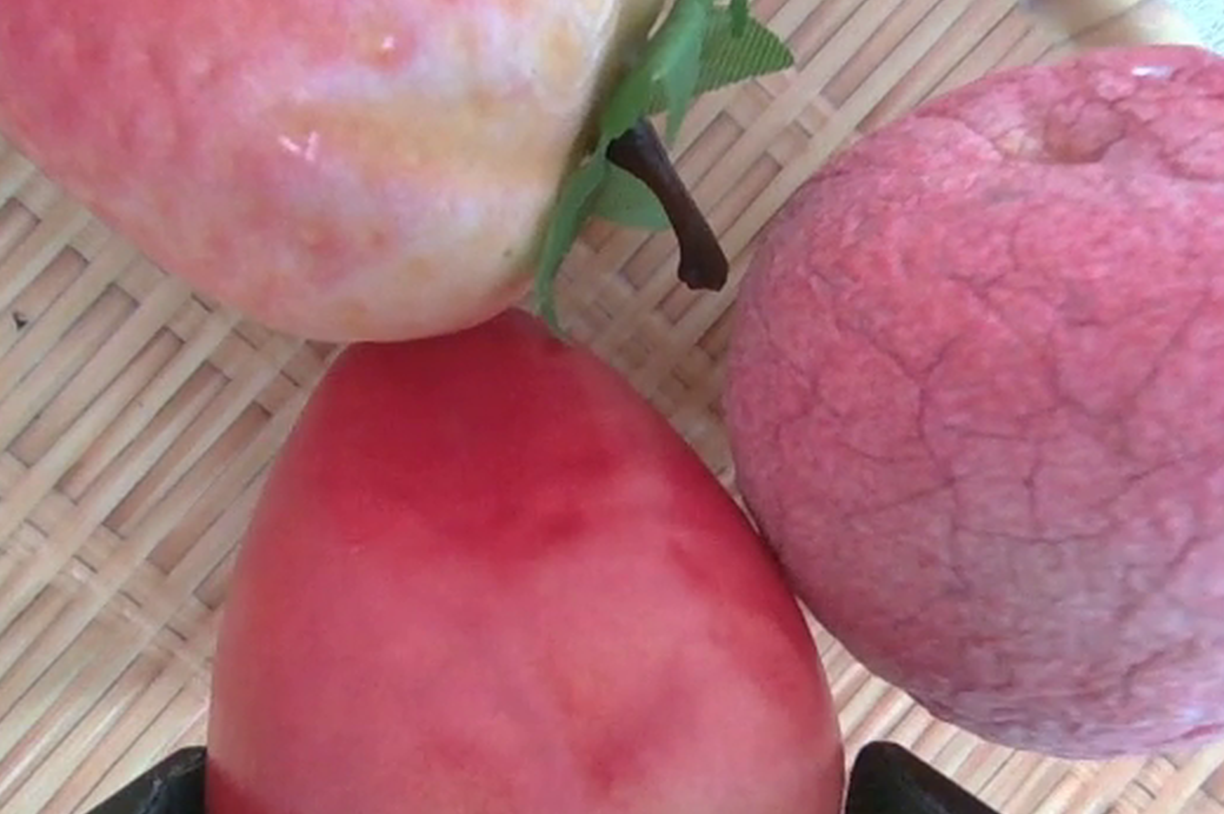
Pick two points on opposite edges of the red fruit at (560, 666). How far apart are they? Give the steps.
Physical size ≈ 5.6 cm
Endpoints: (210, 726), (804, 625)
Apparent size = sqrt((804 - 210)^2 + (726 - 625)^2) = 603 px
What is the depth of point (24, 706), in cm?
10.6
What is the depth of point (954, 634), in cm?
7.6
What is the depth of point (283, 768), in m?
0.076
